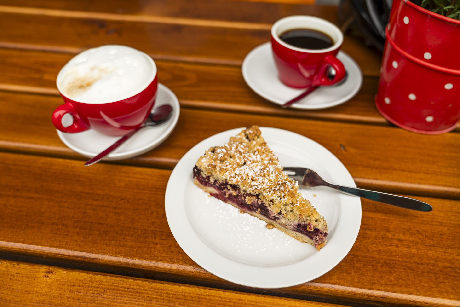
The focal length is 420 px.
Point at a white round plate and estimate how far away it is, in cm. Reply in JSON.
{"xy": [249, 233], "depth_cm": 39.7}
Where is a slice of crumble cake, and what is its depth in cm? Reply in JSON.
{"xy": [259, 186], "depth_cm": 40.7}
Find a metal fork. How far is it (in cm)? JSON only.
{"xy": [367, 194], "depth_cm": 40.7}
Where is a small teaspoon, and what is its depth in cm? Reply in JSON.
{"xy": [150, 122], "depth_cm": 48.3}
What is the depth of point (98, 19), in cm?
66.2
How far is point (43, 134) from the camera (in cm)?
48.6
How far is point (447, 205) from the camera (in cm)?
42.1
